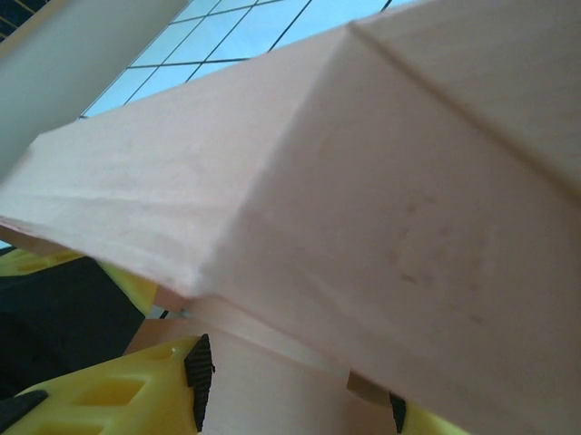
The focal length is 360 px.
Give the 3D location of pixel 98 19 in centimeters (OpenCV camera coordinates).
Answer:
(-29.5, -31.1, 54.6)

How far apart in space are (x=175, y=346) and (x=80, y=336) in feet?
0.27

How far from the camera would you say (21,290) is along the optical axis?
0.404 feet

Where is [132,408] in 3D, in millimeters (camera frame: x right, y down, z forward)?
(-26, 31, 58)

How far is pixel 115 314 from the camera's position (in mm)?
147

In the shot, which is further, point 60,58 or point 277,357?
point 60,58

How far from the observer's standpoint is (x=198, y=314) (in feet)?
0.63

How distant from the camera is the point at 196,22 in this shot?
494mm

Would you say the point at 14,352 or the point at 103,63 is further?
the point at 103,63

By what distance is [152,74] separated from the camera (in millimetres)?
457

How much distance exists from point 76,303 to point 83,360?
0.94 inches

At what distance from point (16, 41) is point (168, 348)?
0.60 m

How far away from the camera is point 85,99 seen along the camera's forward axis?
54.8 centimetres

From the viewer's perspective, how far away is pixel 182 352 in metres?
0.08

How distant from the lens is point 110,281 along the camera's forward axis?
0.474 ft

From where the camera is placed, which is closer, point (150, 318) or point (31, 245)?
point (31, 245)

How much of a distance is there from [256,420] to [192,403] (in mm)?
77
